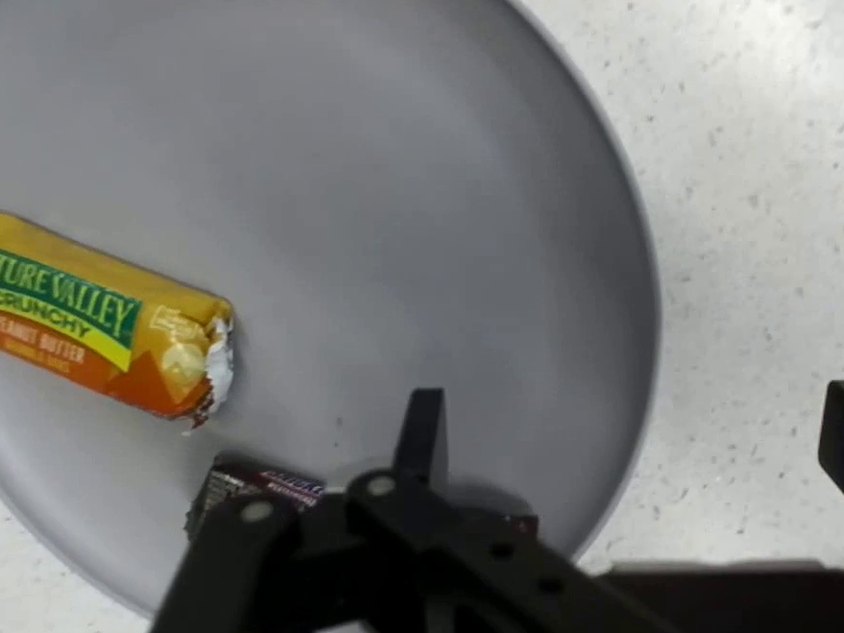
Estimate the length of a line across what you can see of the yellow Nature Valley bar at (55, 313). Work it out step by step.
Physical span ≈ 4.2 cm
Endpoints: (35, 365), (83, 246)
Span in pixels = √((83 − 35)² + (365 − 246)²) = 128 px
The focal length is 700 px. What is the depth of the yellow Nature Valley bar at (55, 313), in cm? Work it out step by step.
Depth = focal length × physical span ÷ span in pixels = 700 × 4.2 ÷ 128 = 23.0 cm
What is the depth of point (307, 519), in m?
0.112
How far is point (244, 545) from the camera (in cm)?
9.9
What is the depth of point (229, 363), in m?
0.235
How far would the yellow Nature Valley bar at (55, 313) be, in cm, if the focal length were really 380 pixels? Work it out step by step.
Depth = focal length × physical span ÷ span in pixels = 380 × 4.2 ÷ 128 = 12.5 cm
